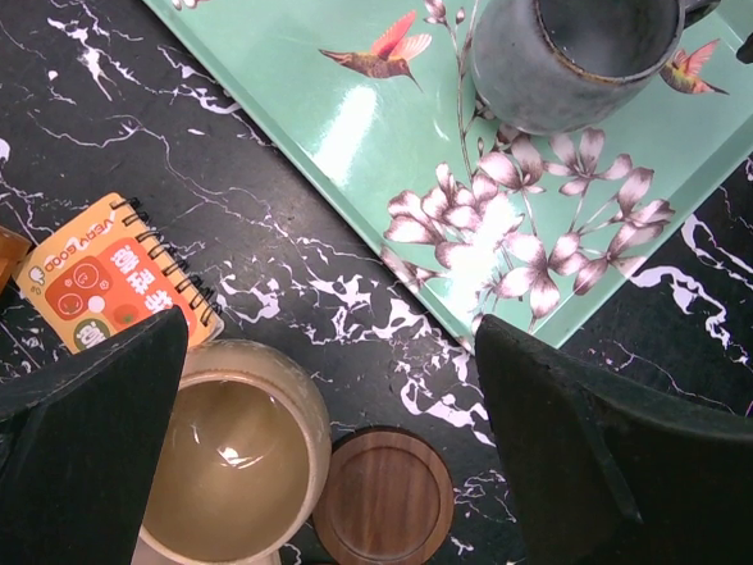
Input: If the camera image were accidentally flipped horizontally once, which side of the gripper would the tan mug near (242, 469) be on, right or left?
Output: Right.
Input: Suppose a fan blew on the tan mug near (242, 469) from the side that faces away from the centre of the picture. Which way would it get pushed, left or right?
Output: Right.
